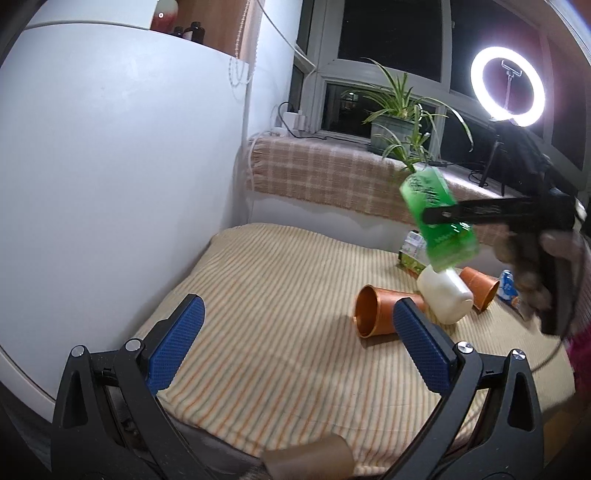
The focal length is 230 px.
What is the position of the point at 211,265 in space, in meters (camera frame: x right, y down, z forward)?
(-0.145, 0.055, 0.373)

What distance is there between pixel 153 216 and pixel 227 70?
0.32 meters

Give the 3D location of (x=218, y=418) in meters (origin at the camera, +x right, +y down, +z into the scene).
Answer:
(-0.075, 0.179, 0.156)

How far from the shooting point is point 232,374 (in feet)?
0.67

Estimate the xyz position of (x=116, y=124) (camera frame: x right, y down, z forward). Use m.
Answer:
(-0.222, -0.135, 0.192)

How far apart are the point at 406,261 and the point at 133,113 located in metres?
0.52

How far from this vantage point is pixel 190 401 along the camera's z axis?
6.45 inches

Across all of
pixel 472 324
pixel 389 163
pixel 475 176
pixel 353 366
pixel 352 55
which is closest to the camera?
pixel 353 366

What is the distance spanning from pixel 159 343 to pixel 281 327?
0.23m

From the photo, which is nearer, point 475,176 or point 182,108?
point 182,108

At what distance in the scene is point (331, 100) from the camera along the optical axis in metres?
1.10

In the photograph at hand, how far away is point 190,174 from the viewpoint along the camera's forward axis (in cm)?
37.3

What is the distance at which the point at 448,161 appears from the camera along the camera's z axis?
1.03 meters

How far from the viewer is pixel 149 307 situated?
32.6cm

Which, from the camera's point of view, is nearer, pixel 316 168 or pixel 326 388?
pixel 326 388

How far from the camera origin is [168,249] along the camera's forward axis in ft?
1.19

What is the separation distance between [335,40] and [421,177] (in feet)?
3.79

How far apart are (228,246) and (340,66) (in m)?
1.10

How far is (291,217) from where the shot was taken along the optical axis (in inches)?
22.58

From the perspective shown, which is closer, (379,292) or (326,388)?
(326,388)

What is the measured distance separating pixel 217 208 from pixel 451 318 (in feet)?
1.68

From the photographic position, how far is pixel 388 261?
45.3 cm

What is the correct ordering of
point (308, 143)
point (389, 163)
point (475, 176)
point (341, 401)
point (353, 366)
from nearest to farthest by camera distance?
1. point (341, 401)
2. point (353, 366)
3. point (389, 163)
4. point (308, 143)
5. point (475, 176)
